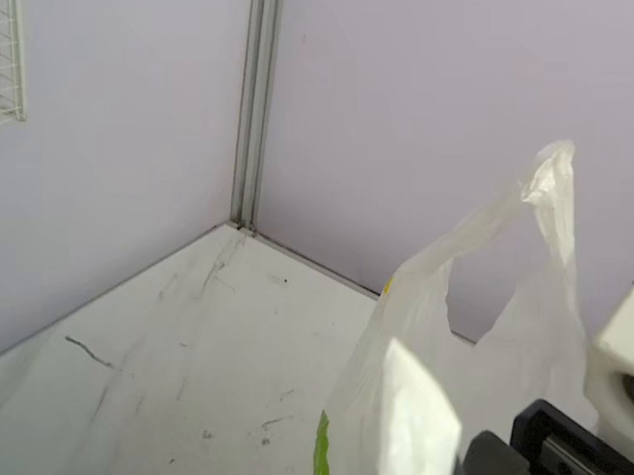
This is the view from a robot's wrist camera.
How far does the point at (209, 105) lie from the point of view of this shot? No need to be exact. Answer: 78 cm
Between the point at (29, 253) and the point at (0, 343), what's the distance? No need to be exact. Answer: 9 cm
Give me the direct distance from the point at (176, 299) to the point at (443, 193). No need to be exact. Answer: 36 cm
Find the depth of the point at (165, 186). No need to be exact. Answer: 78 cm
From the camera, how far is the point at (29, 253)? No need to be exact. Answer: 65 cm
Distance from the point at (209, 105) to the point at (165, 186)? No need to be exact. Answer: 12 cm
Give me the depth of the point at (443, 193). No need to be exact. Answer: 75 cm
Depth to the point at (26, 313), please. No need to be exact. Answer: 68 cm
